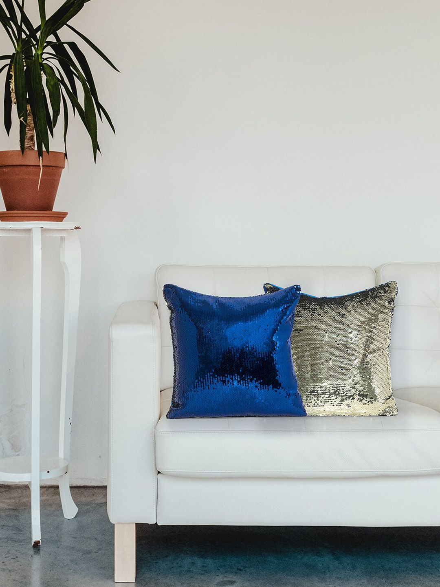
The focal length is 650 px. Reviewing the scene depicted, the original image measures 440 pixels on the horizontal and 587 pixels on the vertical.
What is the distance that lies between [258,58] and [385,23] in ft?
1.83

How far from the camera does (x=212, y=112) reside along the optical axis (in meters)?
2.76

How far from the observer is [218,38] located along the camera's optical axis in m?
2.73

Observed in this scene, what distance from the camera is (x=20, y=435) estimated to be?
9.20 feet

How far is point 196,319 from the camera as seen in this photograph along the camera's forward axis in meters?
1.99

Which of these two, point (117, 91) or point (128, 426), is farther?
point (117, 91)

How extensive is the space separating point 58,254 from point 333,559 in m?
1.63

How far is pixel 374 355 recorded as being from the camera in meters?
2.08

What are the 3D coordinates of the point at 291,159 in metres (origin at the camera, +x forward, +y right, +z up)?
(2.77, 0.30, 0.57)

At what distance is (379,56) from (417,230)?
0.75 meters

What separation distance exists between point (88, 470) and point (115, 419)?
1014mm

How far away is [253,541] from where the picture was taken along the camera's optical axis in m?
2.21

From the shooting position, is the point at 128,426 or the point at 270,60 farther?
the point at 270,60

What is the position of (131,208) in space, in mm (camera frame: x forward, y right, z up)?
(2781, -379, 365)

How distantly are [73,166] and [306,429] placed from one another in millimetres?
1554

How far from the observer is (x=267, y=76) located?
9.01ft

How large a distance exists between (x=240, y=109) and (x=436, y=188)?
2.97 ft

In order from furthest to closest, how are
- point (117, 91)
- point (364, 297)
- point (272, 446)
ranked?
point (117, 91), point (364, 297), point (272, 446)

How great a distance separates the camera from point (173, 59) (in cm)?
273

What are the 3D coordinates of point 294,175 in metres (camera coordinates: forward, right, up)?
(2.78, 0.32, 0.50)

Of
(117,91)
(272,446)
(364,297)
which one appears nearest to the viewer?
(272,446)

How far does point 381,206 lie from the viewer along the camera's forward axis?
2797mm
